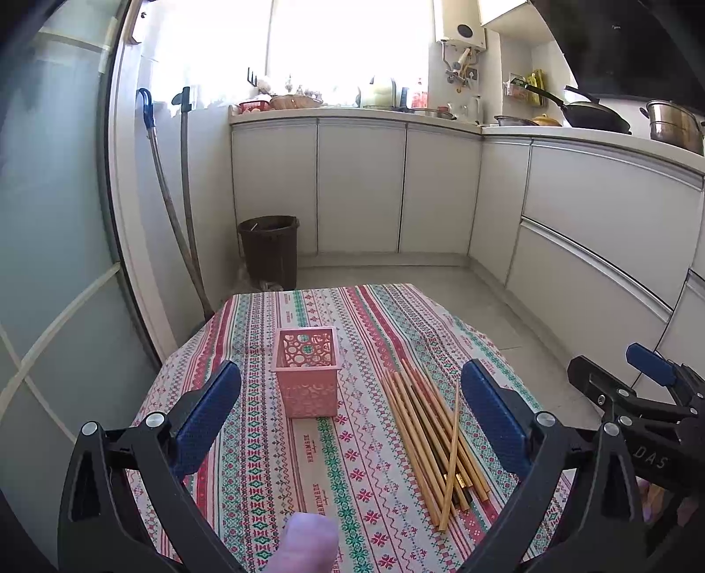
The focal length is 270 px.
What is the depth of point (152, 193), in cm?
50.2
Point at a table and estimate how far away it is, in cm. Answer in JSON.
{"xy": [383, 308], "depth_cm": 56.4}
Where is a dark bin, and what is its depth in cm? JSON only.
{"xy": [269, 248], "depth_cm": 100.4}
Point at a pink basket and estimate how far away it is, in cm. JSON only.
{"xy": [307, 371], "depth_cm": 28.0}
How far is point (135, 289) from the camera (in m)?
0.36
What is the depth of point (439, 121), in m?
1.05
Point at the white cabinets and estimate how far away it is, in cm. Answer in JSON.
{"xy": [361, 189], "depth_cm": 119.8}
